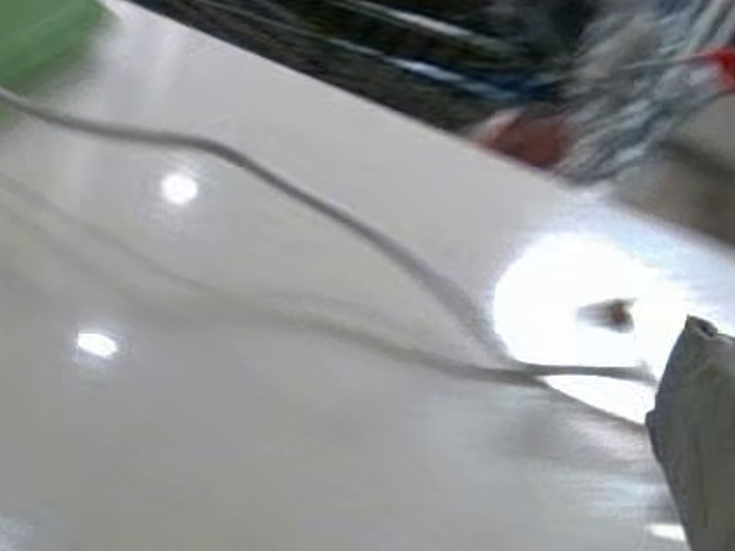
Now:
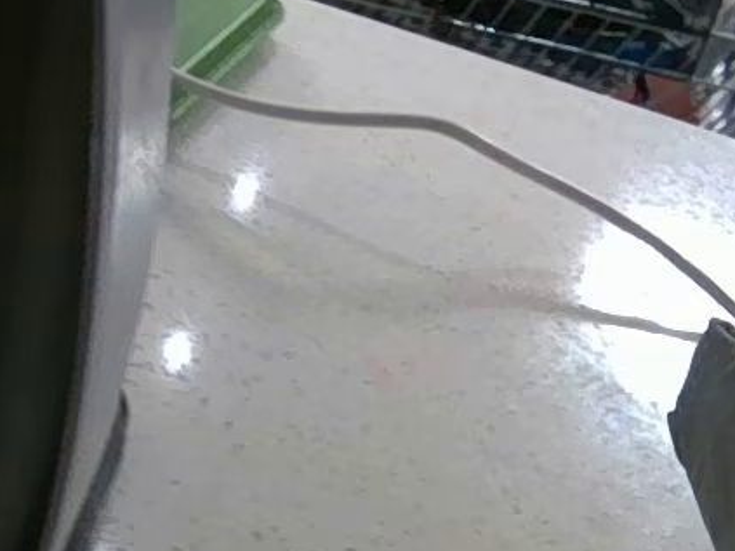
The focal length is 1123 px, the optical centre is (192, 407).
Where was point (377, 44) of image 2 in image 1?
[202, 59]
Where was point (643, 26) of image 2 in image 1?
[515, 60]
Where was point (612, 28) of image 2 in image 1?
[484, 60]
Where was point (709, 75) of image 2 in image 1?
[579, 112]
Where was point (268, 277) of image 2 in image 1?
[30, 286]
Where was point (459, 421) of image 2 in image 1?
[186, 438]
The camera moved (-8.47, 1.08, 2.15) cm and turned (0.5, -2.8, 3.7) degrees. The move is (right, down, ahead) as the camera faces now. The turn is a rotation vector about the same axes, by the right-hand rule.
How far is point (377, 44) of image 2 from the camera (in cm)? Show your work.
Same point in image 1: (202, 59)
Lens distortion: small
With the camera's turn undone = (202, 59) rotated by (-0.5, 2.8, -3.7) degrees = (235, 68)
Disparity in x = 235 - 377 = -142 px
Pixels from centre = 235 - 192 = 43 px
Depth = (focal length · move right - pixels from centre · move ahead) / disparity = (1123 · (-8.47) - 43 · 2.15) / (-142) = (-9511.81 - 92.45) / (-142) = -9604.26 / (-142) = 67.6 cm
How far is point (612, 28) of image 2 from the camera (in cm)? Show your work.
Same point in image 1: (484, 60)
Lens distortion: small
With the camera's turn undone = (484, 60) rotated by (-0.5, 2.8, -3.7) degrees = (519, 46)
Disparity in x = 519 - 612 = -93 px
Pixels from centre = 519 - 192 = 327 px
Depth = (focal length · move right - pixels from centre · move ahead) / disparity = (1123 · (-8.47) - 327 · 2.15) / (-93) = (-9511.81 - 703.05) / (-93) = -10214.86 / (-93) = 109.8 cm
